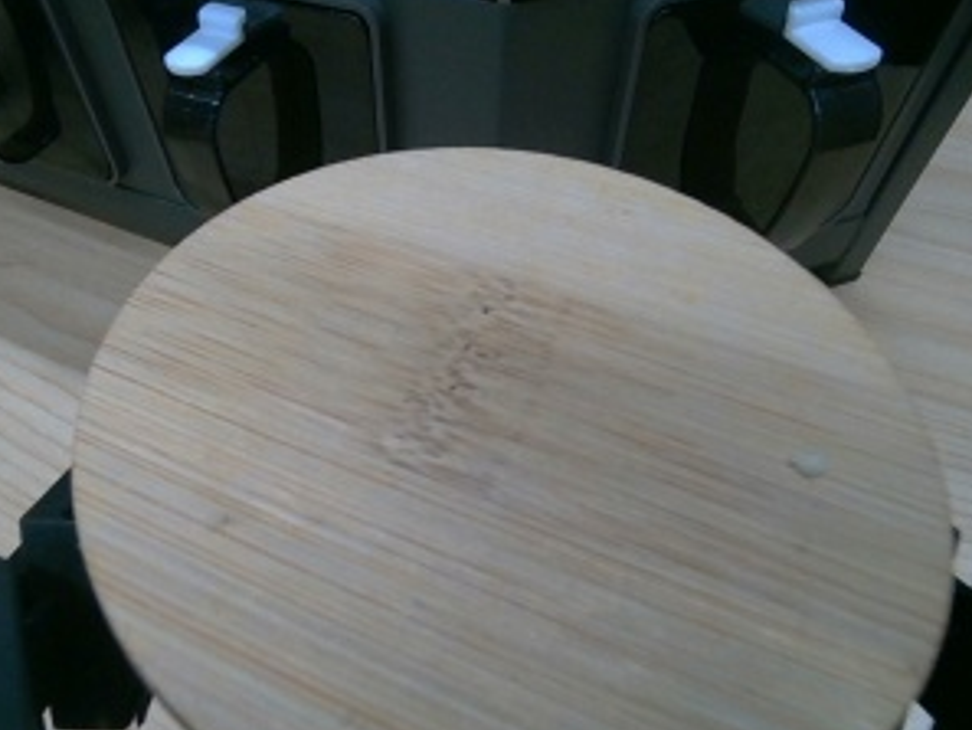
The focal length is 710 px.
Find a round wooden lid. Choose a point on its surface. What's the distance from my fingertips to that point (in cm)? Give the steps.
Where the fingertips would meet: at (440, 437), depth ≈ 11.2 cm
Round wooden lid: at (515, 518), depth ≈ 6.7 cm
Forward = object depth - fingertip depth = 6.7 - 11.2 = -4.5 cm
Right of the fingertips ≈ 0.4 cm
Down from the fingertips ≈ 0.4 cm
Distance = √(forward² + right² + down²) = √((-4.5)² + 0.4² + 0.4²) = 4.5 cm
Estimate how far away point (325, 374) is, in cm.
7.8
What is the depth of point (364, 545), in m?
0.066
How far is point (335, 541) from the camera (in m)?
0.067
